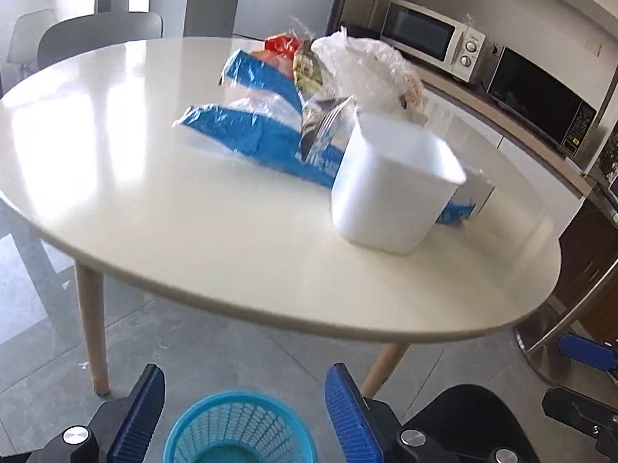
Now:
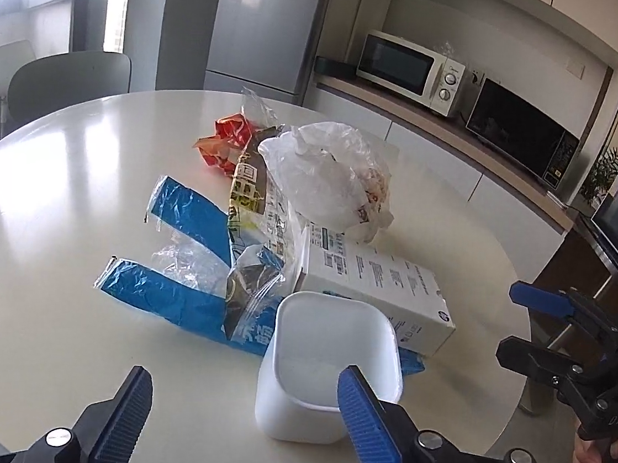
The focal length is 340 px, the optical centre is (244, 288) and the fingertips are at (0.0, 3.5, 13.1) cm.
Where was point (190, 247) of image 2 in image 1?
[264, 95]
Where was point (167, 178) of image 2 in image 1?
[239, 53]
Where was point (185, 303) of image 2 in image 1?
[264, 131]
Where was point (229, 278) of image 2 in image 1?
[305, 109]
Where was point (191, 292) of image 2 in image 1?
[270, 121]
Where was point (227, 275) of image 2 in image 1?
[301, 110]
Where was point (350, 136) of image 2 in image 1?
[386, 52]
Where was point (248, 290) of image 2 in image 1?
[323, 113]
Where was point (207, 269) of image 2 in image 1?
[280, 112]
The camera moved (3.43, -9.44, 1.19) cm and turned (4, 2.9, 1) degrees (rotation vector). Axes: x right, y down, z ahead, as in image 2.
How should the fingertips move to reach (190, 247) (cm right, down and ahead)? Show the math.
In image 1: (264, 95)
Lens distortion: too large to triangulate
Depth ≈ 20.7 cm
Right of the camera = (x - centre x) × depth / focal length = (190 - 244) × 20.7 / 340 = -3.3 cm
Down from the camera = (y - centre y) × depth / focal length = (247 - 288) × 20.7 / 340 = -2.5 cm
From the fingertips = (right, down, depth) - fingertips = (-3.3, -2.5, 20.7) - (0.0, 3.5, 13.1) = (-3.3, -6.0, 7.6) cm
Between the fingers? no
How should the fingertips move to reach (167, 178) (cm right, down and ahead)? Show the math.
In image 1: (239, 53)
Lens distortion: too large to triangulate
Depth ≈ 21.9 cm
Right of the camera ≈ -5.3 cm
Down from the camera ≈ -7.5 cm
From the fingertips = (right, down, depth) - fingertips = (-5.3, -7.5, 21.9) - (0.0, 3.5, 13.1) = (-5.3, -11.0, 8.8) cm
Between the fingers? no
